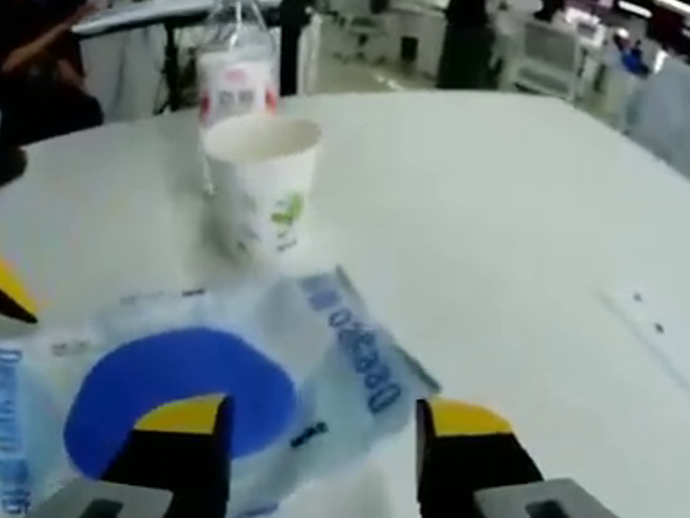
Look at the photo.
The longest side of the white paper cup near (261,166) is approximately 93 millimeters.
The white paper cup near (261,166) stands 80 millimeters high.
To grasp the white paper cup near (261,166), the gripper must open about 53 millimeters.
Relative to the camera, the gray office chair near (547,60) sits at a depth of 2073 millimeters.
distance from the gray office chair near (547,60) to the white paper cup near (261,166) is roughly 2725 millimeters
